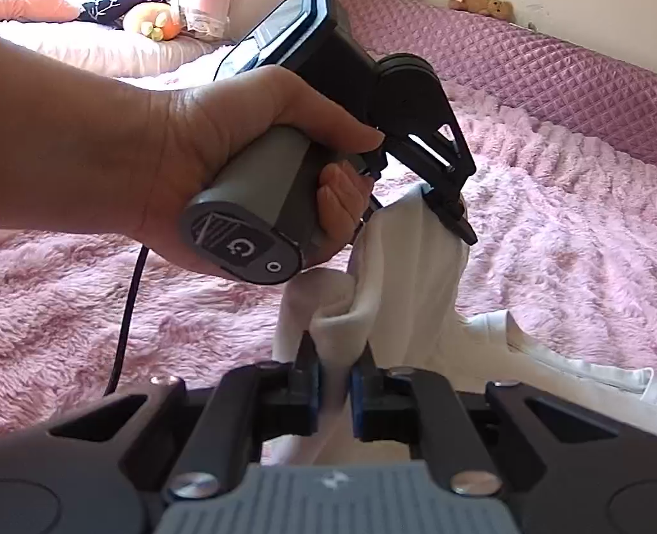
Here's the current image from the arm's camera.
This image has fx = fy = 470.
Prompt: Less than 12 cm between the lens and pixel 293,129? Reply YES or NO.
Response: NO.

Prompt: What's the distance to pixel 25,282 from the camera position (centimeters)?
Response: Around 31.0 cm.

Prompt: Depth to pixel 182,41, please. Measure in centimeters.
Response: Estimated at 139.3 cm.

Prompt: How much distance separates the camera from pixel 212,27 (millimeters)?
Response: About 1409 mm from the camera.

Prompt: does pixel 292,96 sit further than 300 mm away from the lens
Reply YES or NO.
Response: NO.

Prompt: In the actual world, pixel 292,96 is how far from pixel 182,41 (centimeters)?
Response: ~145.3 cm

